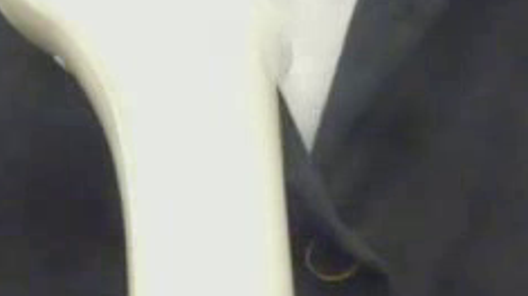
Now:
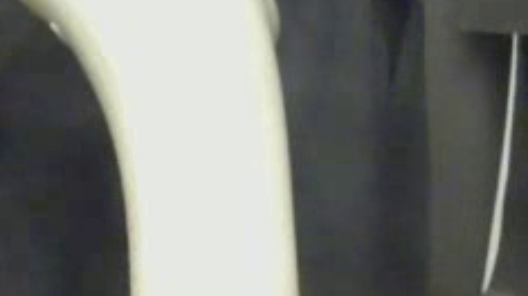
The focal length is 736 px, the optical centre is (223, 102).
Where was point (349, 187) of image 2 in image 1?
out of view
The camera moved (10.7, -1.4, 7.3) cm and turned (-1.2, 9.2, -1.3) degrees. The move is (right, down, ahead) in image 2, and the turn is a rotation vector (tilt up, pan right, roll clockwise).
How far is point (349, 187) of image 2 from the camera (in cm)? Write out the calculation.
In image 1: out of view, so can't triangulate
Estimated depth ≈ 28.2 cm
